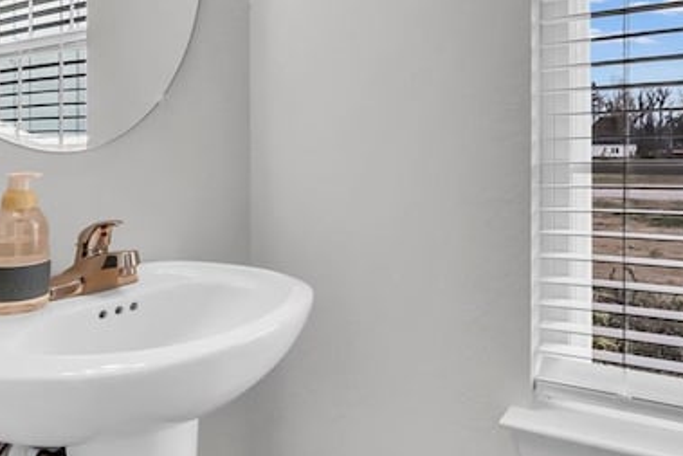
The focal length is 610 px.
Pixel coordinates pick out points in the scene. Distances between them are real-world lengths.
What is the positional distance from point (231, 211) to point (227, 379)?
0.60 metres

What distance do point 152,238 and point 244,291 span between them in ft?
0.84

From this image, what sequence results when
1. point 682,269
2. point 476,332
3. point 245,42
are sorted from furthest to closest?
point 245,42, point 476,332, point 682,269

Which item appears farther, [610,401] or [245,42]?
[245,42]

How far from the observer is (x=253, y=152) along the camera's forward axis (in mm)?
1368

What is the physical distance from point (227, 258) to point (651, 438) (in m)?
0.87

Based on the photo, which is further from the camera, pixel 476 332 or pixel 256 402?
pixel 256 402

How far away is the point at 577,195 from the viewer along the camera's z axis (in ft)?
3.40

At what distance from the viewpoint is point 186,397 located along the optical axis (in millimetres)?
763

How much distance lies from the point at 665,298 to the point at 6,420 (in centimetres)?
92

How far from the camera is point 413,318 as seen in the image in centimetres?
118

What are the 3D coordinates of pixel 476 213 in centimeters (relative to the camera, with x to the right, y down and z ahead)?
(24, -3, 108)

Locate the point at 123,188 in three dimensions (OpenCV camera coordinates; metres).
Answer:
(-0.39, -0.08, 1.14)

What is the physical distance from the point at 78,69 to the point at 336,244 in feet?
1.87

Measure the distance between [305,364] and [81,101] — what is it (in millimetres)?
685

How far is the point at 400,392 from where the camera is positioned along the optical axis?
121 cm

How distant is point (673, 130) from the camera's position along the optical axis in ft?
2.99

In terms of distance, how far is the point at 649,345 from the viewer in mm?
974

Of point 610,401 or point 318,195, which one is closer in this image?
point 610,401

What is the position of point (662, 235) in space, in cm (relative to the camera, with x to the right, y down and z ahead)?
(52, 1, 93)

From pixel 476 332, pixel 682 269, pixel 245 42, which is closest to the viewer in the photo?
pixel 682 269

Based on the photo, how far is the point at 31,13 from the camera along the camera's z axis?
102cm

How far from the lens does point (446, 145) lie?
1097mm
